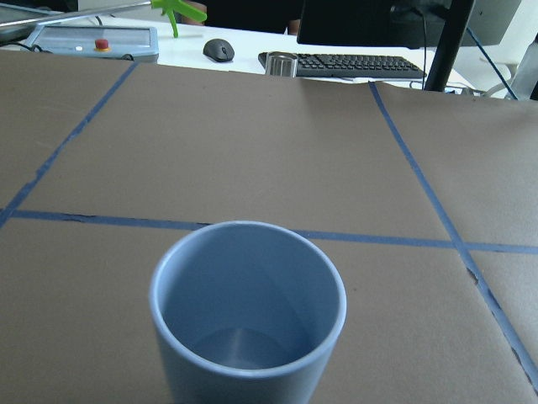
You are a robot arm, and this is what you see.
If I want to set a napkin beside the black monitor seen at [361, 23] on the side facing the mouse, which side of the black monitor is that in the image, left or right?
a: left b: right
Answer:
a
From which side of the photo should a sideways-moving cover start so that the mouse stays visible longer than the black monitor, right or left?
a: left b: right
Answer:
b
